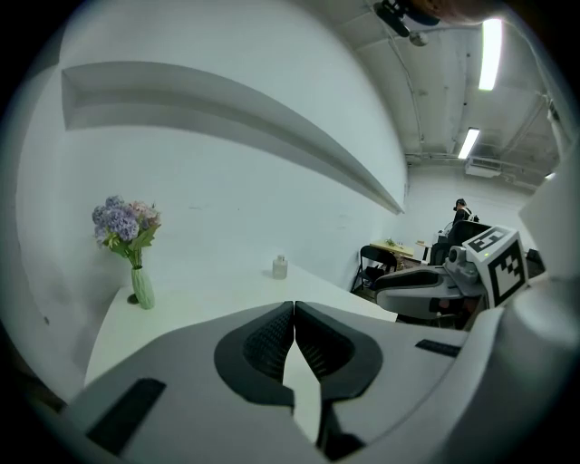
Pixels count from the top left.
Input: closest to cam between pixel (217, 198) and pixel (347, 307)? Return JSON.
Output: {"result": "pixel (347, 307)"}
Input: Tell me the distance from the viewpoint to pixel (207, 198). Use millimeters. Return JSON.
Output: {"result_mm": 473}
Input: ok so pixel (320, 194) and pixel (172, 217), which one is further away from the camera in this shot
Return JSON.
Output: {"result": "pixel (320, 194)"}
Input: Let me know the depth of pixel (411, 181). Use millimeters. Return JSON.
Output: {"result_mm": 3202}
